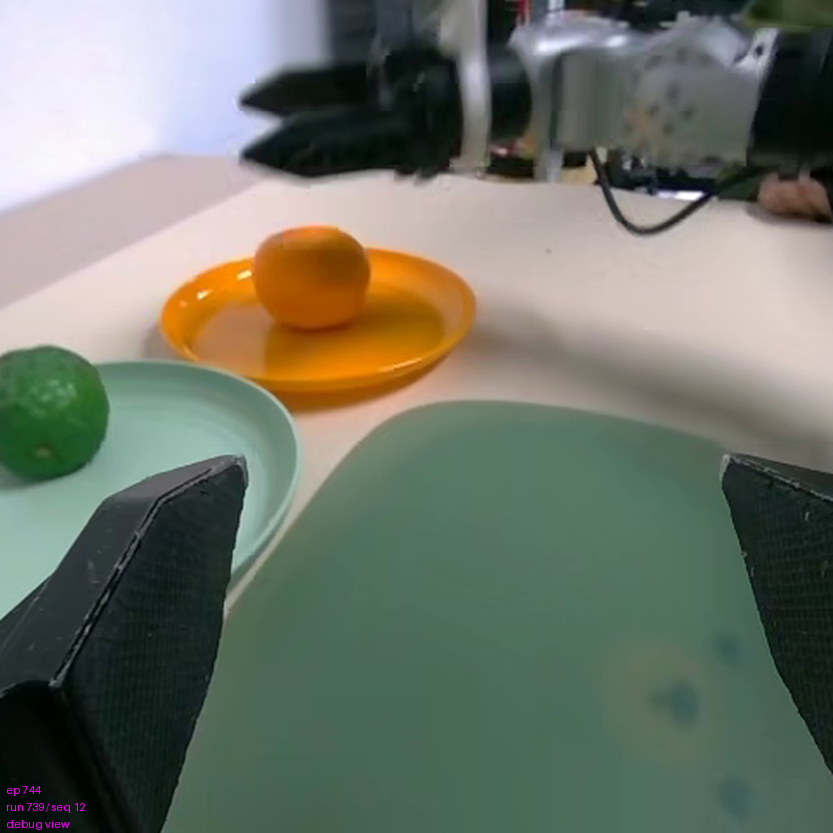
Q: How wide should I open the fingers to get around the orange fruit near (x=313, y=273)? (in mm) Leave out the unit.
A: 72
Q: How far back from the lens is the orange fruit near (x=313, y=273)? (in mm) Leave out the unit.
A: 407
